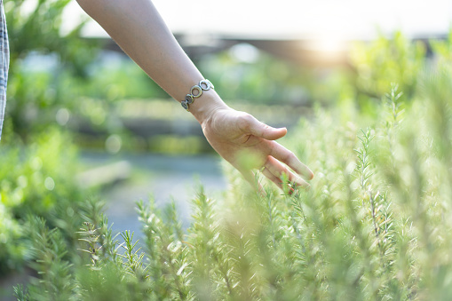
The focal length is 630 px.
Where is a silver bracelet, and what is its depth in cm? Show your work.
Position in the image: (199, 91)
Opposite edges: (182, 106), (210, 81)
Size in pixels = sqrt((210 - 182)**2 + (106 - 81)**2) = 38 px
Actual size ~ 5.5 cm
Depth = focal length * actual size / size in pixels = 630 * 5.5 / 38 = 91.2 cm
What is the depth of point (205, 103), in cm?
93.6
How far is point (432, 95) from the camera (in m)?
0.53
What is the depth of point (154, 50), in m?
0.89
